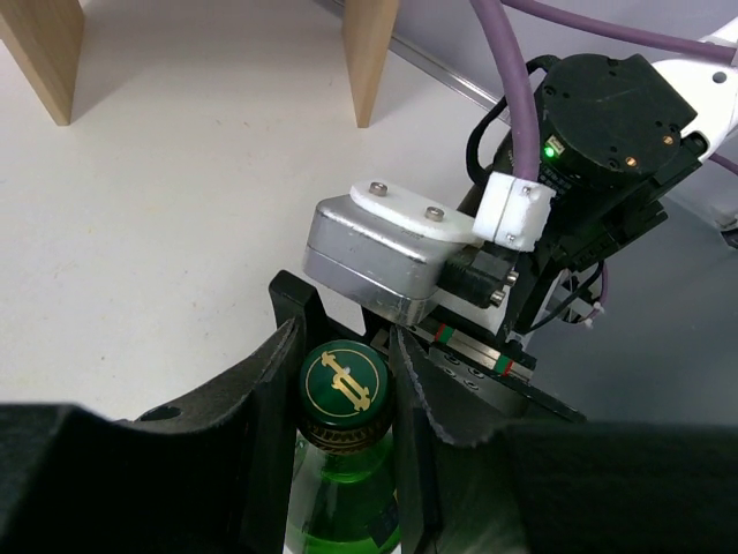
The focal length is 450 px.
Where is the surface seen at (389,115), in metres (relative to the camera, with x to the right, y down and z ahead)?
(0.032, -0.241, 0.662)

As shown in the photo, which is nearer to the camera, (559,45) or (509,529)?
(509,529)

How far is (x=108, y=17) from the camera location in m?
0.642

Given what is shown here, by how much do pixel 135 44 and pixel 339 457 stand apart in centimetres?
71.0

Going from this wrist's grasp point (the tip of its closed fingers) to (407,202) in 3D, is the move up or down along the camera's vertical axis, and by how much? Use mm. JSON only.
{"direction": "up", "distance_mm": 41}

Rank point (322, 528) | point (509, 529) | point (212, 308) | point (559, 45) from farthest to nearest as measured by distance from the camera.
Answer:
point (559, 45) > point (212, 308) > point (322, 528) > point (509, 529)

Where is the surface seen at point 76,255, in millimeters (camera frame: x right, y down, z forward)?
(-325, -27, 500)

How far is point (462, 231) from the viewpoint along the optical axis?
0.130 metres

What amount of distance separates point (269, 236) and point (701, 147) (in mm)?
431

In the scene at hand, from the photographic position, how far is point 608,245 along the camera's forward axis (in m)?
0.252

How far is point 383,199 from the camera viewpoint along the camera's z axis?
133 millimetres

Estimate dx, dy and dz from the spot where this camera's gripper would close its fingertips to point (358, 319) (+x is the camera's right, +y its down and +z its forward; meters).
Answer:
(-0.005, 0.028, 0.378)

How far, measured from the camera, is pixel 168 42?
2.112 ft

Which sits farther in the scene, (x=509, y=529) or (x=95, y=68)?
(x=95, y=68)

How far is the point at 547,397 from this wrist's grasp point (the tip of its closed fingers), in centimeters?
7.7

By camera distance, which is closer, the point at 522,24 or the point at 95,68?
the point at 95,68

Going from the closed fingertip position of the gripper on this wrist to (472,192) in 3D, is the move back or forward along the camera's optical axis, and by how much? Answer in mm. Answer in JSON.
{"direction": "forward", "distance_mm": 99}

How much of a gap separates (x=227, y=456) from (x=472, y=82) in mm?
774

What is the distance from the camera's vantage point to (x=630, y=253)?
0.639m

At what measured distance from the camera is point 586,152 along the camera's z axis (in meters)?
0.159

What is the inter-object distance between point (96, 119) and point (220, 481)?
651 mm

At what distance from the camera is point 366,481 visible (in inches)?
5.09

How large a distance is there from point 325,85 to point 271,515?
2.175ft

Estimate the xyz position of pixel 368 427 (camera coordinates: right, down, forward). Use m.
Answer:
(0.000, 0.037, 0.113)

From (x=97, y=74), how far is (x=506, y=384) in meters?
0.678

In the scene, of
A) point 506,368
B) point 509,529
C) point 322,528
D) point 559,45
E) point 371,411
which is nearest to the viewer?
point 509,529

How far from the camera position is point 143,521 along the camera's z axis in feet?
0.154
